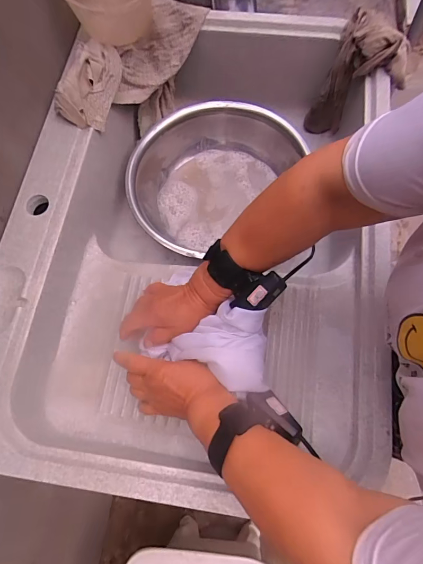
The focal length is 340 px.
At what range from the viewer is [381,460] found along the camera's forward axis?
375 mm

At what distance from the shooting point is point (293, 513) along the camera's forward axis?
0.24 meters

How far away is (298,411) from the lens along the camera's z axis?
0.43 metres

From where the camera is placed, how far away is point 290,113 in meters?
0.78

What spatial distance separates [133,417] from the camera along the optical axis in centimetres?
47.9

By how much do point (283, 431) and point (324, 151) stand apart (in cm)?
28.7

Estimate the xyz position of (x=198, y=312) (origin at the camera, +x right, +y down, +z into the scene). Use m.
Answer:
(-0.016, 0.040, 0.429)

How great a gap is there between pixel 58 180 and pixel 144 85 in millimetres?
258

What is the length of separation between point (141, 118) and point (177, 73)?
11.6 centimetres

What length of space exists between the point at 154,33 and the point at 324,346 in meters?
0.62

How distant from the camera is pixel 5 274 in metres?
0.49

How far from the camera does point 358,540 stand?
0.21m

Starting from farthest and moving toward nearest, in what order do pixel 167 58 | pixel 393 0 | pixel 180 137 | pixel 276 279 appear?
pixel 393 0
pixel 180 137
pixel 167 58
pixel 276 279

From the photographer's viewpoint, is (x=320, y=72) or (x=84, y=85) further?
(x=320, y=72)

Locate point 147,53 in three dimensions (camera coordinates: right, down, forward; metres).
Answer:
(-0.115, -0.416, 0.634)

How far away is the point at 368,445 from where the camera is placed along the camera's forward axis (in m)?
0.38

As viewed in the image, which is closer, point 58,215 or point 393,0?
point 58,215

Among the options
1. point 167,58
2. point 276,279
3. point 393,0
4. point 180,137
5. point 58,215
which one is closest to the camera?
point 276,279

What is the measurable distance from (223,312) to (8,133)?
0.42 metres

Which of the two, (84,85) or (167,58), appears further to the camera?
(167,58)

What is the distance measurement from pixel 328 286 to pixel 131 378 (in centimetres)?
30.6

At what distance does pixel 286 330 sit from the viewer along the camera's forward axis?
472 mm

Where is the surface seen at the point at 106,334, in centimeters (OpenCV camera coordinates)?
(-16.4, 8.4, 53.2)
